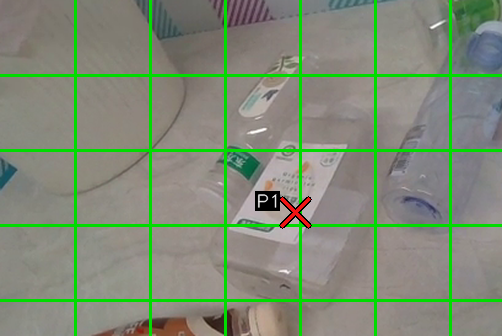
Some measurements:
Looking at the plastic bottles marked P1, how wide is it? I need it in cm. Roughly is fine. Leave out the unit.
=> 9
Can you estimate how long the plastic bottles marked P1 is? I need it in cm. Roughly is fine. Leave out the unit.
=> 16
